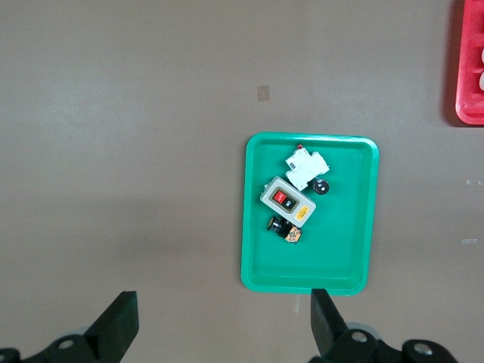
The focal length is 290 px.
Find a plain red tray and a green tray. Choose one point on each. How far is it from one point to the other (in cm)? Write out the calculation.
Plain red tray: at (470, 98), depth ~ 58.2 cm
Green tray: at (330, 256), depth ~ 63.1 cm
Gap in the image plane ~ 42.2 cm
Depth gap = 63.1 - 58.2 = 4.9 cm
Straight-line distance = sqrt(gap in the image plane**2 + depth gap**2) = sqrt(42.2**2 + 4.9**2) = 42.5 cm
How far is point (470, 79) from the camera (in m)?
0.576
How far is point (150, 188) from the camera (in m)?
0.623
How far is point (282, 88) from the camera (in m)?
0.591
